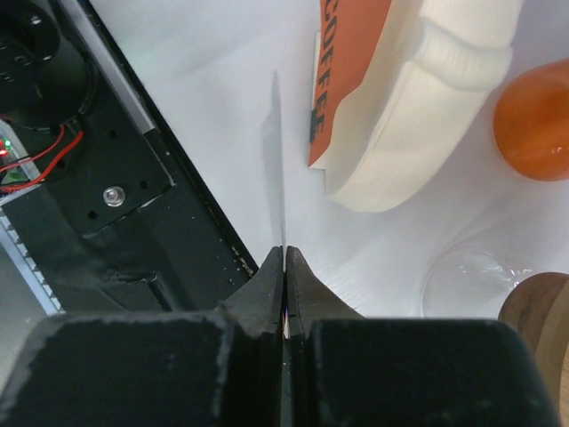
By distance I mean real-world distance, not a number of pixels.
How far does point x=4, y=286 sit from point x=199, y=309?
134 millimeters
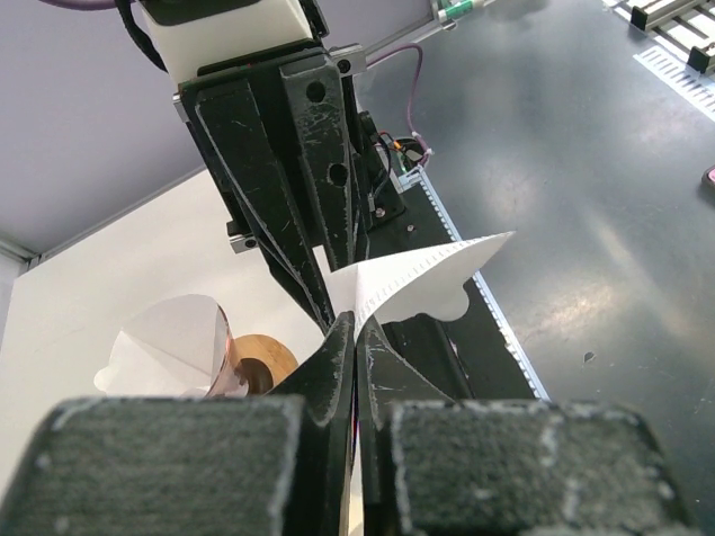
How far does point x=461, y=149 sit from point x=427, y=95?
143 millimeters
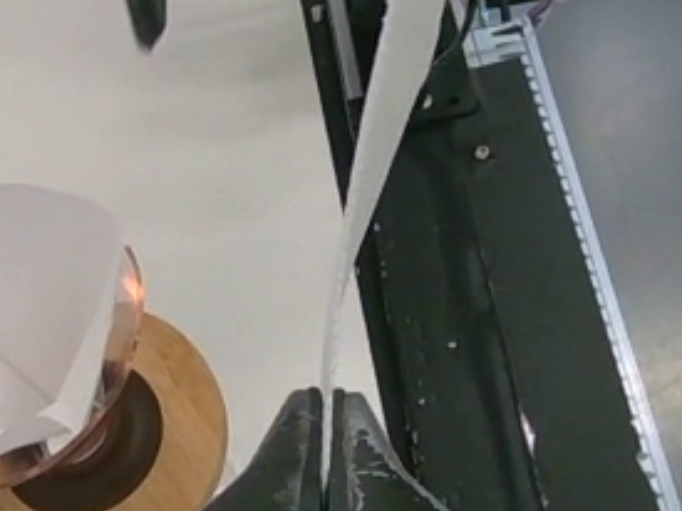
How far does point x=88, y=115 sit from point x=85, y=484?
348 millimeters
